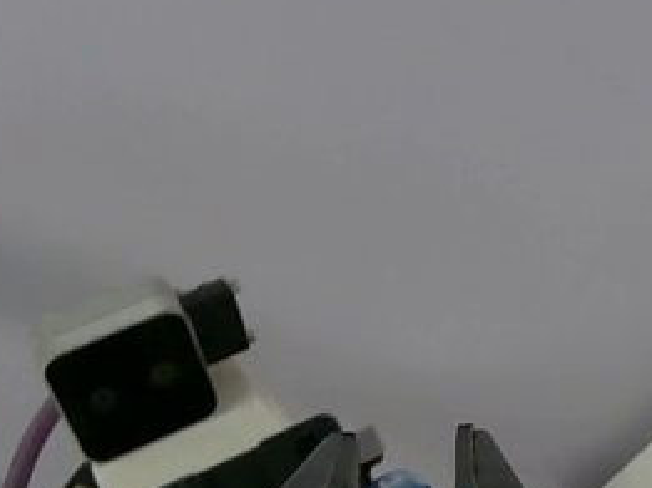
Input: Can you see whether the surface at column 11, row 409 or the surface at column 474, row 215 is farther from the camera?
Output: the surface at column 11, row 409
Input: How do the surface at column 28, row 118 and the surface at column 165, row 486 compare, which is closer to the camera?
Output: the surface at column 165, row 486
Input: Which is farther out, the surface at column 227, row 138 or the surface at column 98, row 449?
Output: the surface at column 227, row 138
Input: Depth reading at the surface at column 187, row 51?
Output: approx. 0.637 m
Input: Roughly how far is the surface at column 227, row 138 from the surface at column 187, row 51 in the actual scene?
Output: approx. 0.059 m
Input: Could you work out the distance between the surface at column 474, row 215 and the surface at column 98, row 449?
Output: approx. 0.416 m
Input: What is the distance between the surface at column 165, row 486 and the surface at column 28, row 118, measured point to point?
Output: approx. 0.452 m
